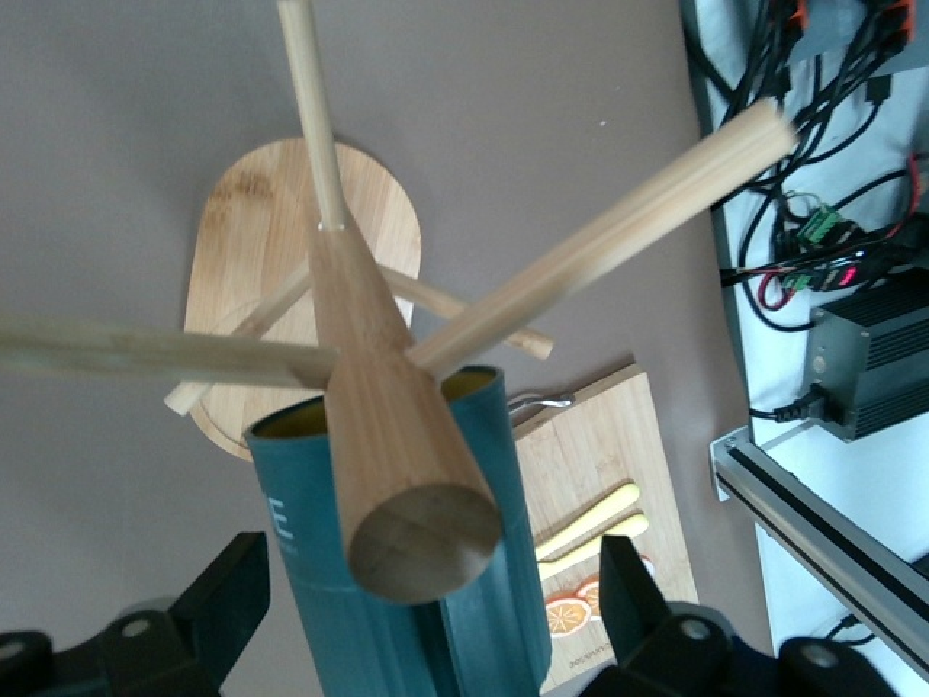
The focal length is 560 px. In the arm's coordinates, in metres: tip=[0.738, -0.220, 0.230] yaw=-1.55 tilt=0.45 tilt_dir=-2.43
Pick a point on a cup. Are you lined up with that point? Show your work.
Cup: at (334, 639)
Where the gripper would land: (347, 310)
Error right in the picture: about -0.029 m
Error up in the picture: about 0.022 m, ignoring height (the point only appears below the landing spot because of the viewpoint)
Picture right, in the arm's axes = (cos(yaw), sin(yaw)) = (cos(-1.55), sin(-1.55)) = (0.021, -1.000)
Picture up, in the arm's axes = (-sin(yaw), cos(yaw)) = (1.000, 0.021)
Move = error right * picture right + error up * picture up = -0.029 * (0.021, -1.000) + 0.022 * (1.000, 0.021) = (0.021, 0.029) m
Target = tip + move = (0.738, -0.220) + (0.021, 0.029) = (0.759, -0.191) m
Distance to move = sqrt(0.021^2 + 0.029^2) = 0.036 m
Lined up (within 0.02 m)? 0.036 >= 0.02, so no
